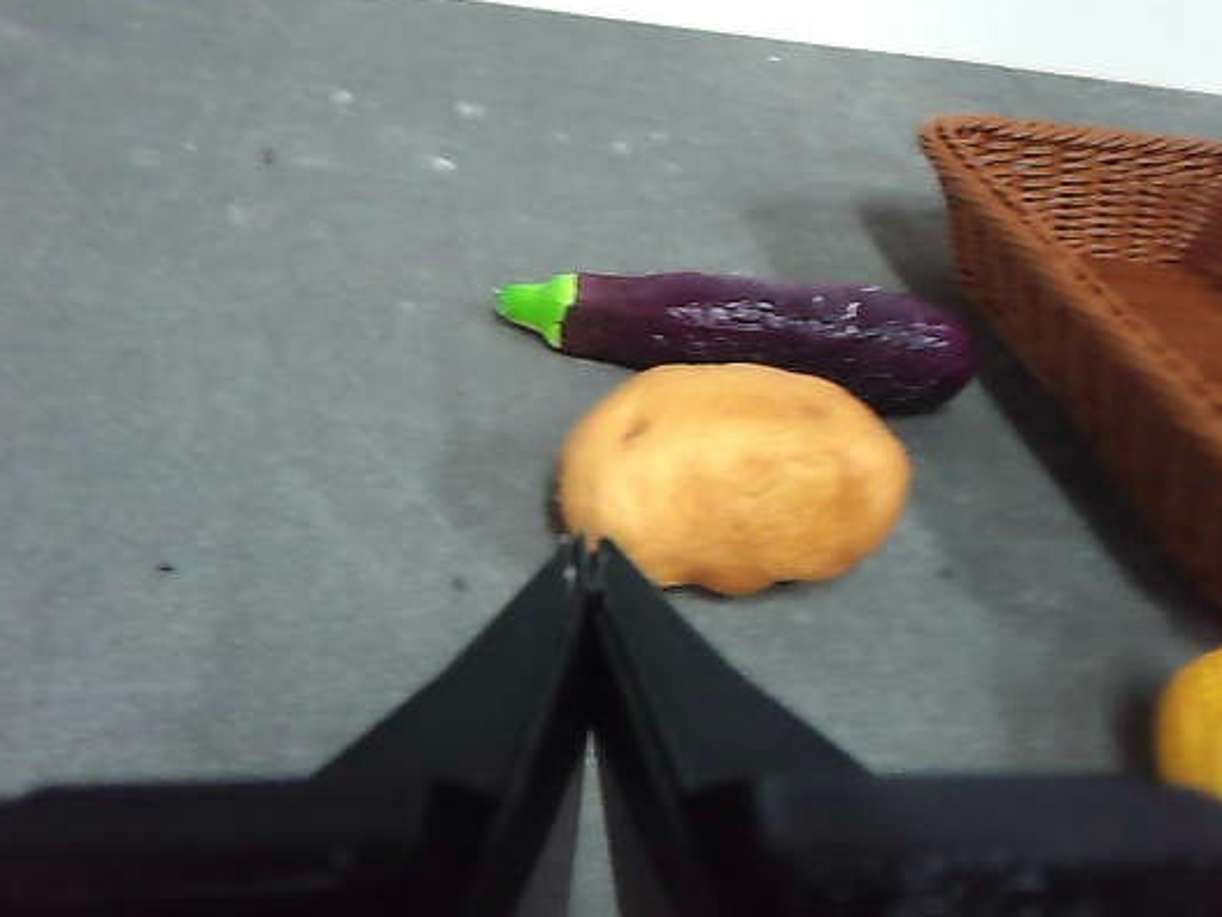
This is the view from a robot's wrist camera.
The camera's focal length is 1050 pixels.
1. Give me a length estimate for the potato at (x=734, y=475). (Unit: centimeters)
9.4 centimeters.
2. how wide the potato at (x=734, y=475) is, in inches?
2.4 inches.
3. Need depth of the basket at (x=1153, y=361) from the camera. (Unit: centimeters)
32.0 centimeters.
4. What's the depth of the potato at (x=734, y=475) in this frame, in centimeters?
26.5 centimeters.
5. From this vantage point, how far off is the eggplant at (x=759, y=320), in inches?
14.3 inches.
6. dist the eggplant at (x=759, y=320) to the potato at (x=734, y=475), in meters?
0.110 meters.
